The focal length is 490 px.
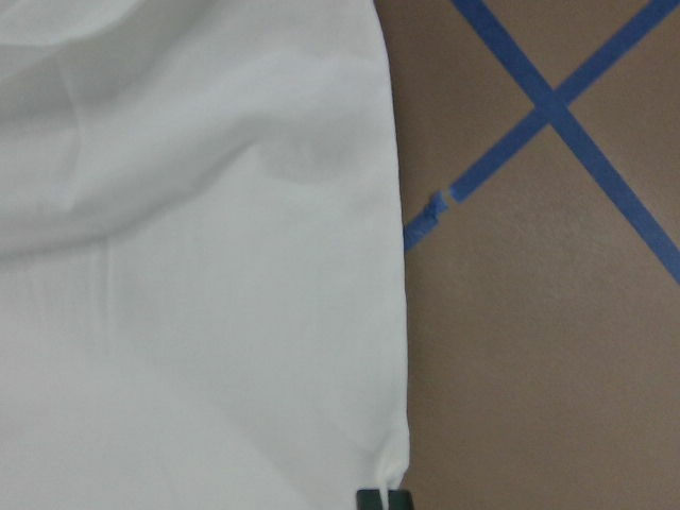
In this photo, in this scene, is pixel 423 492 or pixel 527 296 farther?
pixel 423 492

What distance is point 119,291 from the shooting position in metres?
0.230

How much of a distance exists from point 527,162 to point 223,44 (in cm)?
14.5

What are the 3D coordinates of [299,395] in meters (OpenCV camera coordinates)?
(-0.020, 0.066, 0.229)

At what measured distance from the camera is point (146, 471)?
24.4 centimetres

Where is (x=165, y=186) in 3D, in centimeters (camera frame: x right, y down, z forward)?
(-7.8, -3.0, 21.8)

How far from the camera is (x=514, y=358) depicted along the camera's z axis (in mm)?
254

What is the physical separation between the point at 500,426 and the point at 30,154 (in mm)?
263

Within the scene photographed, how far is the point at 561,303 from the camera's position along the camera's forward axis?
0.810 ft

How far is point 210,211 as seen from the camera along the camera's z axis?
222 mm

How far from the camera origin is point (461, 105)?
0.220 meters

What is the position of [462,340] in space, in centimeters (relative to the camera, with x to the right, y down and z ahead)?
(6.2, 4.4, 25.0)

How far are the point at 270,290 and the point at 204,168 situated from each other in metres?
0.062

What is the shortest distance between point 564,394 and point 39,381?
266mm

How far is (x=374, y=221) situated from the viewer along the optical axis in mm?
219

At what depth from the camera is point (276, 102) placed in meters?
0.207

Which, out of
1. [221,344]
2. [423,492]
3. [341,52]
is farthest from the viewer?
[423,492]

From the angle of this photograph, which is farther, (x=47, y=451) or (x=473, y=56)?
(x=47, y=451)

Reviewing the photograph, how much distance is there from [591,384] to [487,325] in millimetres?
68

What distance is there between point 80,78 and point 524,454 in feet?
0.936

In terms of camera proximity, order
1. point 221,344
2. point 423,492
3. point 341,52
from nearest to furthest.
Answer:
point 341,52, point 221,344, point 423,492

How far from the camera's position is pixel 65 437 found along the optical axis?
24.3cm
